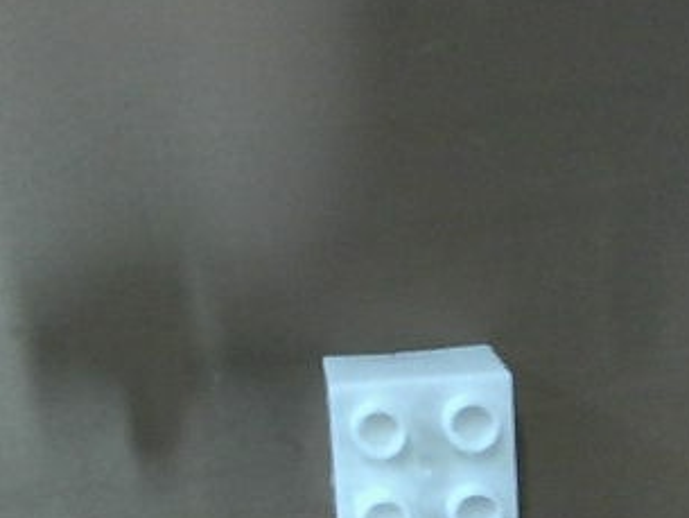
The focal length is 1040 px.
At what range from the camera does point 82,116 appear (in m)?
0.176

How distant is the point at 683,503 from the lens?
19.5 centimetres

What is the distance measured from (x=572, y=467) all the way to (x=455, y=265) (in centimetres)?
4.3

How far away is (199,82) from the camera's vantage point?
0.177 metres

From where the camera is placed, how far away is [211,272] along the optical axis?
18.3 cm

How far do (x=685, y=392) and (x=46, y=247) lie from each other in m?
0.117

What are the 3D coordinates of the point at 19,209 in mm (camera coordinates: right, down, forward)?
(-56, -9, 179)

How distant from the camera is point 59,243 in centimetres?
18.0

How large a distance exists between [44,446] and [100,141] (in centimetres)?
5.6

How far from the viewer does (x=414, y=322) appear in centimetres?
18.6

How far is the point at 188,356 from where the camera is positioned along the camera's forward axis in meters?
0.185

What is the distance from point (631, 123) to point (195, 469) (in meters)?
0.098

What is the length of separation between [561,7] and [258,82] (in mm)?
53

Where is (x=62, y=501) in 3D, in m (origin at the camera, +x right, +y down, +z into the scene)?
(-0.051, 0.044, 0.189)

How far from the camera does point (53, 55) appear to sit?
0.174 meters

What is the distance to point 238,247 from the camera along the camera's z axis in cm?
18.2

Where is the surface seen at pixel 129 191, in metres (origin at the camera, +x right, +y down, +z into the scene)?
(-0.037, -0.012, 0.179)
